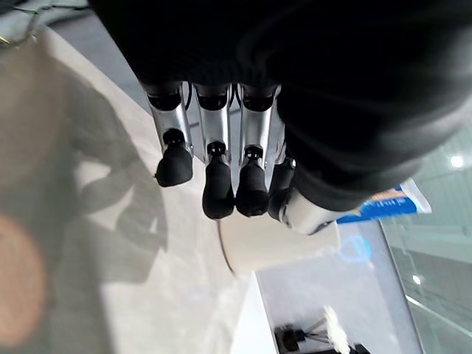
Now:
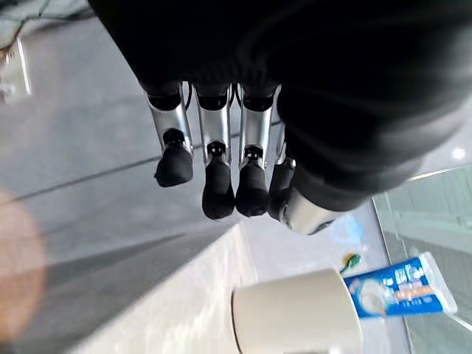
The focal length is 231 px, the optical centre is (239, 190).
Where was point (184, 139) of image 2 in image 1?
on the gripper
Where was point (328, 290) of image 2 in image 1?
hidden
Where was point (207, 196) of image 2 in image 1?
on the gripper
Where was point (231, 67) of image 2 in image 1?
on the gripper
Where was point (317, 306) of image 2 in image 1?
hidden
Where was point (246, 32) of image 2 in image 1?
on the gripper
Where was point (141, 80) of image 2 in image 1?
on the gripper
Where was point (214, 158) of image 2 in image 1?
on the gripper
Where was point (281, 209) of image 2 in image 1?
on the gripper
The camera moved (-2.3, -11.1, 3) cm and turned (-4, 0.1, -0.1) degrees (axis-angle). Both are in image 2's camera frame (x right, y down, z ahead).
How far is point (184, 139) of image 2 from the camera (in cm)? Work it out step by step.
In image 1: it moves with the camera, so can't triangulate
Depth ≈ 13.6 cm
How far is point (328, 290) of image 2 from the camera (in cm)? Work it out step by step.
In image 1: hidden, so can't triangulate
Depth ≈ 25.8 cm
